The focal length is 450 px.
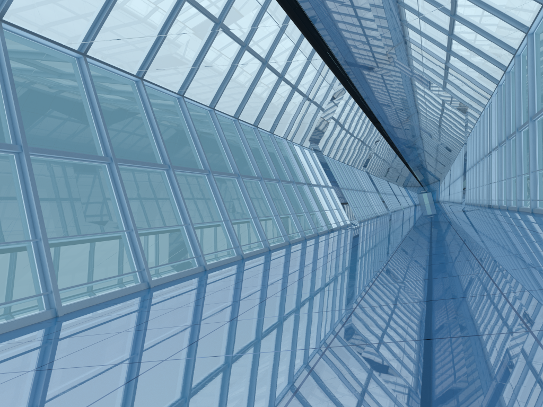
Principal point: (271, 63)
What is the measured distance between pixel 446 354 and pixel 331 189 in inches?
772

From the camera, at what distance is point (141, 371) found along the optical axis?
8.28 ft

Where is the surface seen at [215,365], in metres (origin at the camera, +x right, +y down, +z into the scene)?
(-0.30, 1.62, 2.41)

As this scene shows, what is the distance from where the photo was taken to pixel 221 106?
46.5 feet

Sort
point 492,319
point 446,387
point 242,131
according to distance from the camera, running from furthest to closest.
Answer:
point 242,131, point 492,319, point 446,387

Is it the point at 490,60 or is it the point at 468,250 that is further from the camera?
the point at 490,60

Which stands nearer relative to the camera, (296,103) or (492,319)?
(492,319)

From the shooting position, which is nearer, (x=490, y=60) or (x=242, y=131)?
(x=490, y=60)

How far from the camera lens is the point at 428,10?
27.3 feet

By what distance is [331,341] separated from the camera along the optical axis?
2526mm

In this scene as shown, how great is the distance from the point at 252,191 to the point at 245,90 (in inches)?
869

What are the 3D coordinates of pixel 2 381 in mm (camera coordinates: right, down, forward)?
(-1672, 1978, 2790)

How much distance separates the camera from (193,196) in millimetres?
34483

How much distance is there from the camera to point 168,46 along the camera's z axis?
8423 millimetres

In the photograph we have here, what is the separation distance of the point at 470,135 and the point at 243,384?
1981cm

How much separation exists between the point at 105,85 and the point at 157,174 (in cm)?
1301

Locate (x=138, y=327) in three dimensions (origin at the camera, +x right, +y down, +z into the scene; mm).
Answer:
(-1168, 2309, 3932)

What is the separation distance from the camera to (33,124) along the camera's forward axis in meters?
47.0

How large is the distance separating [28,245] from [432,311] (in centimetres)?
4933

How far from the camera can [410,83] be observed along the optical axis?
12.8 meters

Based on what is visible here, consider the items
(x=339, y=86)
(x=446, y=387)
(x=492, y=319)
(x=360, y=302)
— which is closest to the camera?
(x=446, y=387)

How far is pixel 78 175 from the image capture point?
141 feet

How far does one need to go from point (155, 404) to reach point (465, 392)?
1299mm
